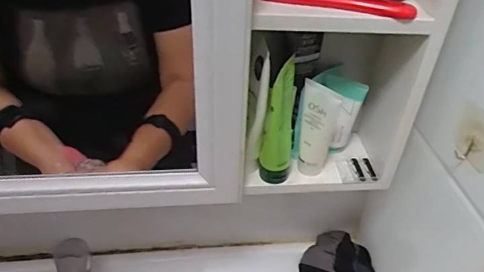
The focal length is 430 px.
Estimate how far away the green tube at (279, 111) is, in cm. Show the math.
Opposite edges: (289, 57), (280, 183)
Real span: about 14.5 cm
Apparent span = sqrt((289 - 280)^2 + (183 - 57)^2) = 126 px
Distance from the camera = focal length * real span / apparent span = 430 * 14.5 / 126 = 49.5 cm
